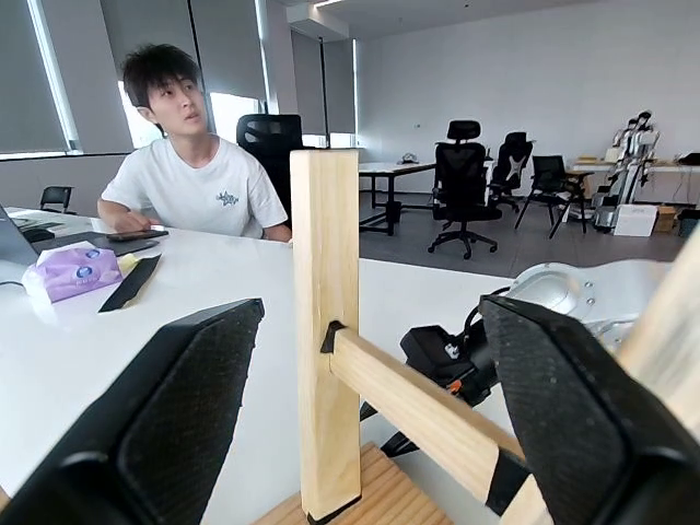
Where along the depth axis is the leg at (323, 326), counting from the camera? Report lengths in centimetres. 18 cm
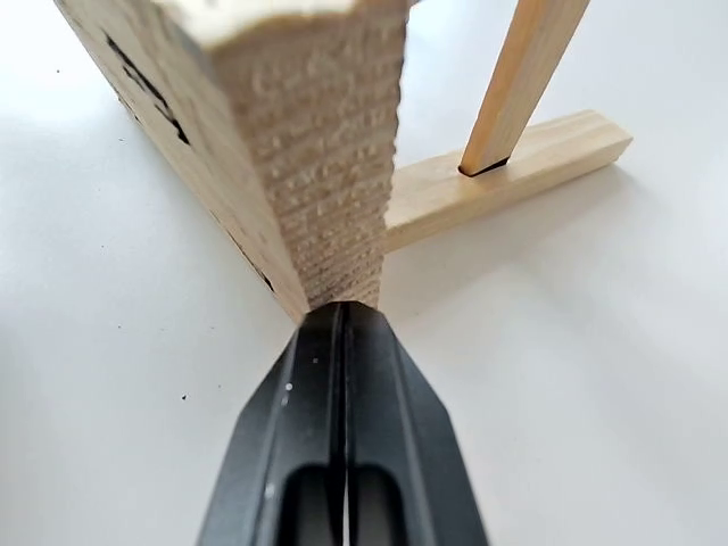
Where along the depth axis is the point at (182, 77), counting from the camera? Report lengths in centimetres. 6 cm
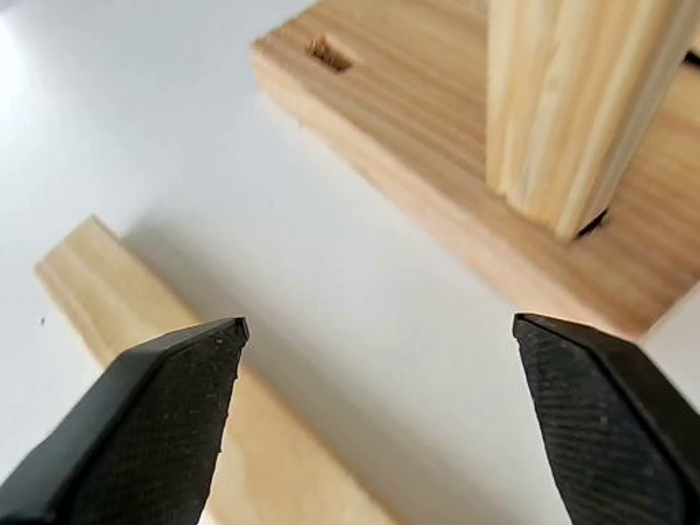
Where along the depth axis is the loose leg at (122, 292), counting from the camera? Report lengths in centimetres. 18 cm
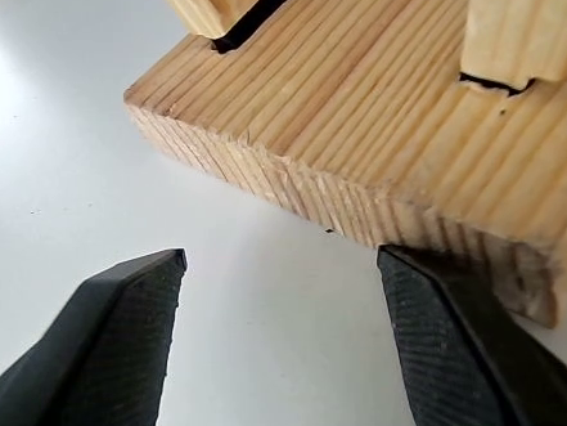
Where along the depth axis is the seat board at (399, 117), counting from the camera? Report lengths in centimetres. 10 cm
